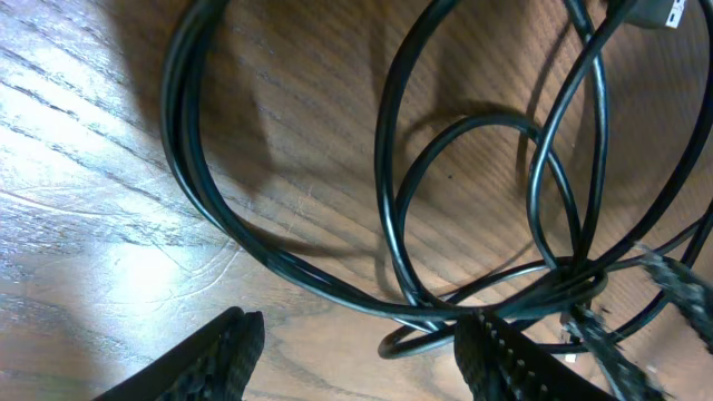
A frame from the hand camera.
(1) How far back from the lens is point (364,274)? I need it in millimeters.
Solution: 152 millimeters
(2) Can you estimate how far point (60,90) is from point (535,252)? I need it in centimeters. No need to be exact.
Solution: 20 centimeters
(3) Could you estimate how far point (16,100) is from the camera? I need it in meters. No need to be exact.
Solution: 0.08 meters
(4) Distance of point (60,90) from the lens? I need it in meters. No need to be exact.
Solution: 0.08 meters
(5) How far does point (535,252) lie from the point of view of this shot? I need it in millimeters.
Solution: 193 millimeters
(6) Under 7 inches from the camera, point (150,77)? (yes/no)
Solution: yes
